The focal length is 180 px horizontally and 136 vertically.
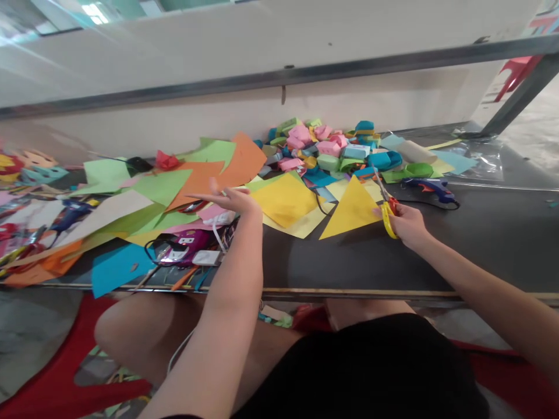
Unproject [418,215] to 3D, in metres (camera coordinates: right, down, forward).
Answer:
(0.260, 0.015, 0.310)

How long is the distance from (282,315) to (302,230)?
2.684 feet

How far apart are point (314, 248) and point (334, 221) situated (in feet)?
0.28

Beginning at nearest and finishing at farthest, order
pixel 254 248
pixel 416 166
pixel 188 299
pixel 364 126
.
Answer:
pixel 254 248, pixel 188 299, pixel 416 166, pixel 364 126

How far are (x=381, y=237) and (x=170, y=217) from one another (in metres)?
0.53

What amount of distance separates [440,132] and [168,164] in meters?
0.97

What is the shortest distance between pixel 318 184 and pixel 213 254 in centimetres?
34.4

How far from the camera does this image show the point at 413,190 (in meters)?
0.42

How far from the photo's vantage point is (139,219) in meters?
0.56

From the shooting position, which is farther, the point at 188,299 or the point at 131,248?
the point at 131,248

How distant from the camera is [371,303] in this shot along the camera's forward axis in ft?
1.23

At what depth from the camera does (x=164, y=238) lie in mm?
502

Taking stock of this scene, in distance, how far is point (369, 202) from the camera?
0.36 m

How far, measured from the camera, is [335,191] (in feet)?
1.57

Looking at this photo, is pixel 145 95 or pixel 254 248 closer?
pixel 254 248

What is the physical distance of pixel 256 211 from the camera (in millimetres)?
405

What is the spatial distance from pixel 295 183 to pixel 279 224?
0.527ft

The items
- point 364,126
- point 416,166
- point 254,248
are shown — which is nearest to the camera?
point 254,248

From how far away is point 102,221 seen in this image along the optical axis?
0.58 meters

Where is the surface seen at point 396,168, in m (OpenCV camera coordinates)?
(0.337, -0.159, 0.488)

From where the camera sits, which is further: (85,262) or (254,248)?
(85,262)

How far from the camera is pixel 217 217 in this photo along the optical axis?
476mm

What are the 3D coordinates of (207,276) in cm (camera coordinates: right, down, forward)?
(-14.4, 18.1, 40.6)
